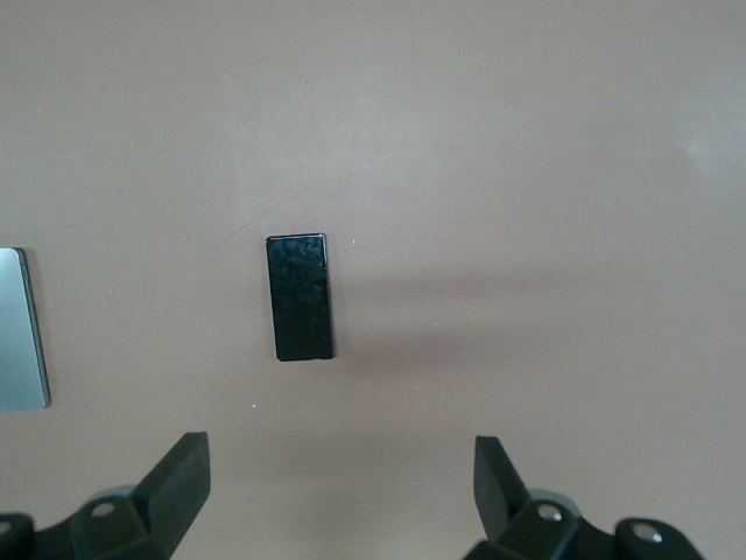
**How wide does the phone at (296,257) measure? I need it in m. Tell me briefly.**
Somewhere near 0.070 m.

**i need the depth for the phone at (296,257)
I need it in m. Answer in a sentence.**
I'd estimate 0.545 m.

**From end to end, how long is the phone at (296,257)? I need it in m. Tell me briefly.**
0.156 m end to end.

